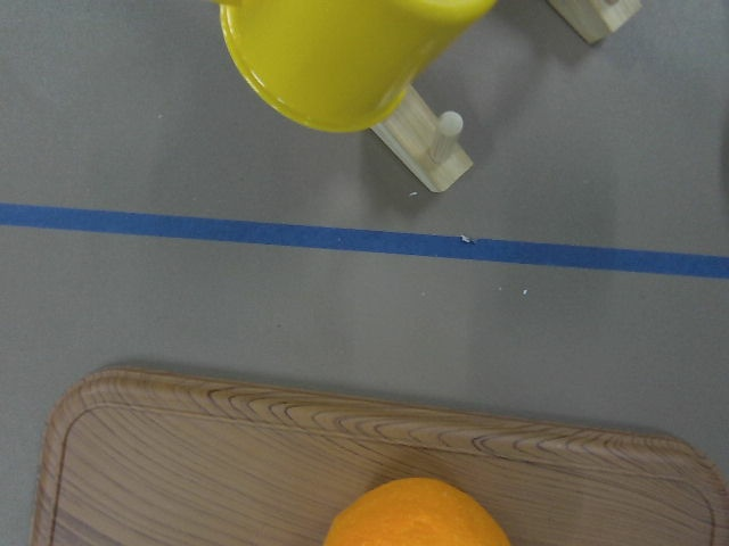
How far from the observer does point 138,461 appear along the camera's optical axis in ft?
0.749

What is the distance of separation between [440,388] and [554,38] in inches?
6.75

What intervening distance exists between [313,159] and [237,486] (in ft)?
0.489

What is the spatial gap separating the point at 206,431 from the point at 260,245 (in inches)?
3.38

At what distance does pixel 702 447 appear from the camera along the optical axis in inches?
9.46

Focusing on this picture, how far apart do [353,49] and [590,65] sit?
0.146 metres

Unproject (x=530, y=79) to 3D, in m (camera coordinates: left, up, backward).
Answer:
(-0.077, 0.092, -0.246)

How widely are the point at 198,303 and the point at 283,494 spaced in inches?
3.67

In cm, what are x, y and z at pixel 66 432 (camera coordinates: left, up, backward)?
(13.0, -6.9, -23.0)

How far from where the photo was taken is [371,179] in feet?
0.805

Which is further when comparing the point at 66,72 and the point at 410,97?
the point at 66,72

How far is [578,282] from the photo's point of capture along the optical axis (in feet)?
0.798

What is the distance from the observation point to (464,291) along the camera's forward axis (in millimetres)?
244

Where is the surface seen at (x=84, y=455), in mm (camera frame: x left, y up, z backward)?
(121, -78, -229)

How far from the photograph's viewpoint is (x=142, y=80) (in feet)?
0.814

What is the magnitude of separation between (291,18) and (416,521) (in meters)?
0.167

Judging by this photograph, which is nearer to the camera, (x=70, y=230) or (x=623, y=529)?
(x=623, y=529)

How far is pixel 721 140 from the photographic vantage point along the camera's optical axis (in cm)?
24.4

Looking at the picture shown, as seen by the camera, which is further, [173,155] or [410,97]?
[173,155]

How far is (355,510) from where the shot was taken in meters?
0.198

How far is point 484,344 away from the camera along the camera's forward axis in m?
0.243
